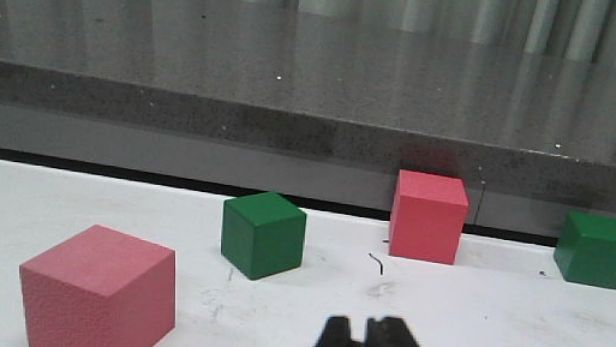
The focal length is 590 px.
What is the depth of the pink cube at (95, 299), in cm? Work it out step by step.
True span ~ 9.4 cm
Edges: (19, 274), (173, 325)
Span in the image = sqrt((173 - 19)**2 + (325 - 274)**2) = 162 px
Depth = focal length * true span / span in the image = 590 * 9.4 / 162 = 34.2 cm
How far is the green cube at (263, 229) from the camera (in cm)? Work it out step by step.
True span ~ 6.6 cm
Edges: (263, 193), (263, 275)
Span in the image = 275 - 193 = 82 px
Depth = focal length * true span / span in the image = 590 * 6.6 / 82 = 47.5 cm
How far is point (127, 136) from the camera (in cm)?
56.7
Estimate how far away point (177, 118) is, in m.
0.55
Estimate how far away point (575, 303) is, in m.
0.50
